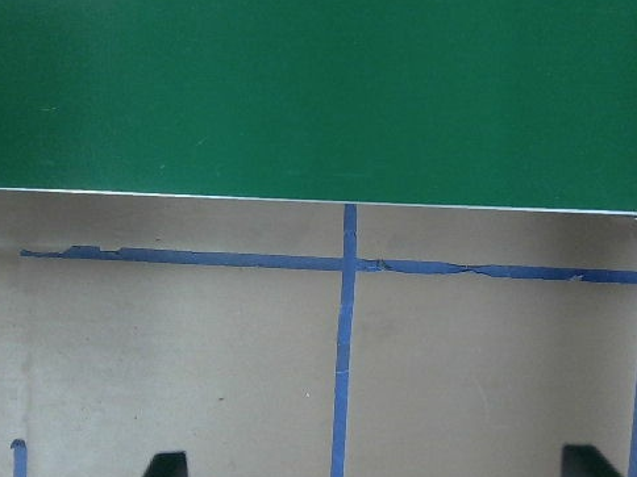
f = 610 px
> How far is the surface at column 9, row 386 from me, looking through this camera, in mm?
About 471 mm.
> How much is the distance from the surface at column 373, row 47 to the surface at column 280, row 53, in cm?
About 5.9 cm.
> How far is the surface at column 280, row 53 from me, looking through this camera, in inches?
About 15.3 in.
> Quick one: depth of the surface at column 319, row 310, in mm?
About 469 mm.
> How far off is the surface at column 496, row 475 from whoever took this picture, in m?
About 0.478 m.
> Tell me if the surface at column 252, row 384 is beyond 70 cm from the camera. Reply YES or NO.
NO.
